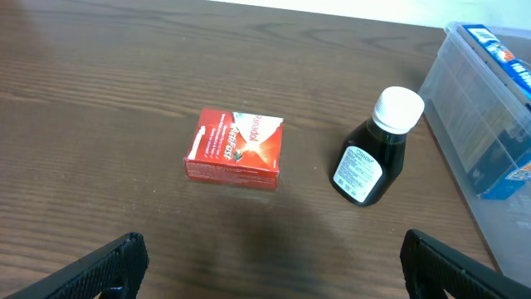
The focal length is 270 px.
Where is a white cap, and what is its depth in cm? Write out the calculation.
Location: (399, 108)
Edge pixels: (387, 131), (408, 90)
Apparent span = sqrt((408 - 387)^2 + (131 - 90)^2) = 46 px
Actual span: about 3.3 cm
Depth = focal length * actual span / apparent span = 270 * 3.3 / 46 = 19.4 cm
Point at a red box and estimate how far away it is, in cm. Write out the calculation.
Location: (233, 156)
Edge pixels: (193, 143), (278, 154)
Apparent span = sqrt((278 - 193)^2 + (154 - 143)^2) = 86 px
Actual span: about 7.9 cm
Depth = focal length * actual span / apparent span = 270 * 7.9 / 86 = 24.8 cm
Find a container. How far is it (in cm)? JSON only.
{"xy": [476, 111], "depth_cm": 28.1}
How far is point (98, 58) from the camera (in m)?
0.378
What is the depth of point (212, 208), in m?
0.241
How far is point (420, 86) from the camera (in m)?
0.402
